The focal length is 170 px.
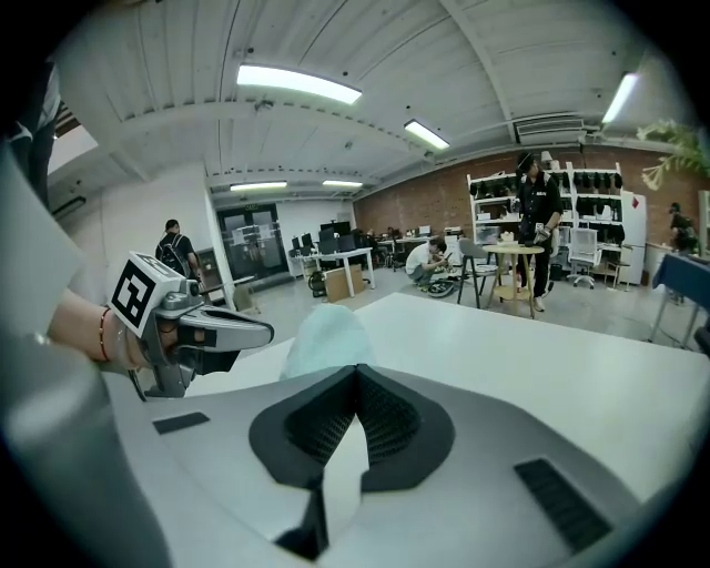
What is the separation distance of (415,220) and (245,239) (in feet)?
17.041

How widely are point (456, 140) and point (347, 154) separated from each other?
2.391 m

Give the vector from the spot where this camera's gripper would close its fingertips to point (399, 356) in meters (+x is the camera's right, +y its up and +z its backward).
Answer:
(0.075, -0.063, -0.143)

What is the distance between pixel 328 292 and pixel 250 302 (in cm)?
188.7

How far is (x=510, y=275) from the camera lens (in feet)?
7.871

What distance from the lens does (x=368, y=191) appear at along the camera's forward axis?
5.421 meters

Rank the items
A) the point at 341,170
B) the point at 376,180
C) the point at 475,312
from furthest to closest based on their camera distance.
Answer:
the point at 376,180 > the point at 341,170 > the point at 475,312

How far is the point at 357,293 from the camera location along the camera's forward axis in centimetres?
297.1

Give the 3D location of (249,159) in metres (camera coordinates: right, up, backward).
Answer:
(-2.022, 2.345, -2.401)

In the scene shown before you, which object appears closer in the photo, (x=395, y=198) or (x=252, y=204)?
(x=252, y=204)

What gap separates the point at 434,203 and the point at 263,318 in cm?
479.7

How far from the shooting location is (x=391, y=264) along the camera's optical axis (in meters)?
4.762

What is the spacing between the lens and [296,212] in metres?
5.267

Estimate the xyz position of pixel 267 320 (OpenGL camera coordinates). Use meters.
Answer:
(-1.405, -0.574, -2.449)

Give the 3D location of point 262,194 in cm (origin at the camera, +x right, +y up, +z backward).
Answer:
(-259.0, 245.1, -394.2)

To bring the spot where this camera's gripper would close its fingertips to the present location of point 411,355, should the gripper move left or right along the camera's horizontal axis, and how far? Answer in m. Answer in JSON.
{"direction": "right", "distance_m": 0.093}

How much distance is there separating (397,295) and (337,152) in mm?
3828

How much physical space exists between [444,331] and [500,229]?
3743 mm

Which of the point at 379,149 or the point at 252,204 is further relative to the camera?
the point at 252,204

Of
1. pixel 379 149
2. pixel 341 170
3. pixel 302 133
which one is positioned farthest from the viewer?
pixel 341 170

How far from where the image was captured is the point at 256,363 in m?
0.272

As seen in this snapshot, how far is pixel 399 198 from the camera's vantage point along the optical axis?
4.801 meters

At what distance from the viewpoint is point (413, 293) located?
2585 mm

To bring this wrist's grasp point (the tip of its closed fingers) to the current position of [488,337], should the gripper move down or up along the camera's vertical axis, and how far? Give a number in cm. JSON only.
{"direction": "down", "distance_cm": 3.9}

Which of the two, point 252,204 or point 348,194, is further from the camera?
point 348,194

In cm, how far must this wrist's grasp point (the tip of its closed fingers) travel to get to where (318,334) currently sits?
16.8

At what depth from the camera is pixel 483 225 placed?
9.833 feet
